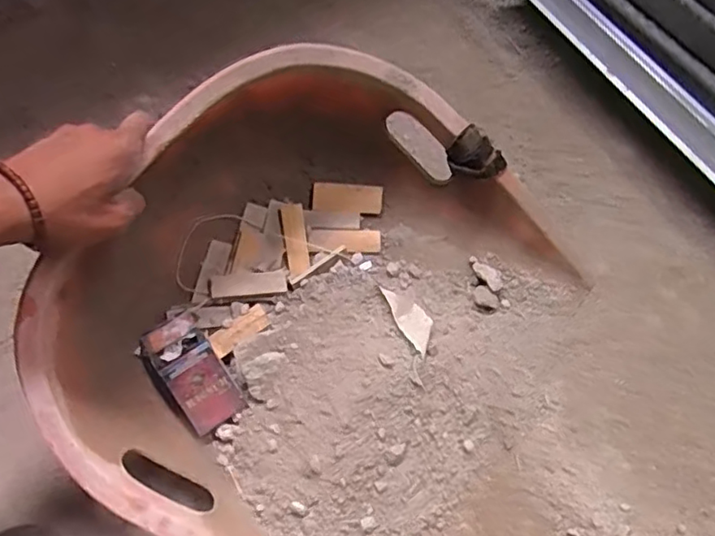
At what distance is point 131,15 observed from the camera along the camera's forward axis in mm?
808

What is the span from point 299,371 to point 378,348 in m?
0.07

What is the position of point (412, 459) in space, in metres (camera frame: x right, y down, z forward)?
(0.046, 0.161, 0.503)

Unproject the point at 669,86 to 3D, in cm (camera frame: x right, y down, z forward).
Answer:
(32.1, -18.6, 63.2)

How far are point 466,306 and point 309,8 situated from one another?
1.545 ft

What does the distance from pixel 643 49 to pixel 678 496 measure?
0.45 metres

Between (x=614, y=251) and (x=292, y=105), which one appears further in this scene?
(x=614, y=251)

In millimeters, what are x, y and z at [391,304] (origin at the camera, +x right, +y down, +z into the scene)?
(30, 34, 546)

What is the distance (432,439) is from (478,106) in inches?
15.32

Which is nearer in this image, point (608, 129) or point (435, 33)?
point (608, 129)

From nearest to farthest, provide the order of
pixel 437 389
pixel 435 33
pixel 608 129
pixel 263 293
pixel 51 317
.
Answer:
pixel 51 317 < pixel 437 389 < pixel 263 293 < pixel 608 129 < pixel 435 33

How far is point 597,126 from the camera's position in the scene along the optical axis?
66.9 cm

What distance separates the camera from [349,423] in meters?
0.49

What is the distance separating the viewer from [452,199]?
23.71 inches

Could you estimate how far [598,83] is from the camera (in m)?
0.68

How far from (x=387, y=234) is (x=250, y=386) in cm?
20.1

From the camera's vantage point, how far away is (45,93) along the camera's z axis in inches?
33.45

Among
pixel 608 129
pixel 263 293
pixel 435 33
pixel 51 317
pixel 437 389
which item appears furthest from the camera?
pixel 435 33

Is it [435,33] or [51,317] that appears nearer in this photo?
[51,317]

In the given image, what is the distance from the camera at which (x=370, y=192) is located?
0.61 m

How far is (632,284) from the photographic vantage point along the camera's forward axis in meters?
0.59

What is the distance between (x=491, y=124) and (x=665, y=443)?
0.37 meters

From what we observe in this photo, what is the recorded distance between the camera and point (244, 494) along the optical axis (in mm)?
505
